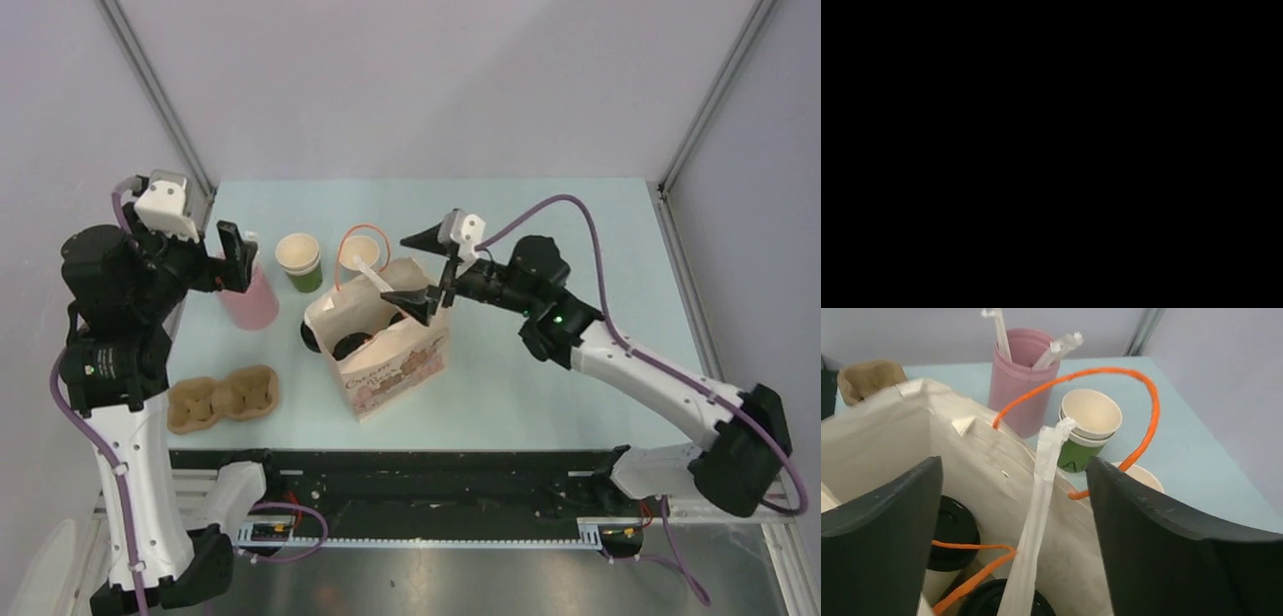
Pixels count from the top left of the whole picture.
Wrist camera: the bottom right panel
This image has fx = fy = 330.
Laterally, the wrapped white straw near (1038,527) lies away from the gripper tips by 1.6 cm right.
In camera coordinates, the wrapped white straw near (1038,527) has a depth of 21.9 cm.
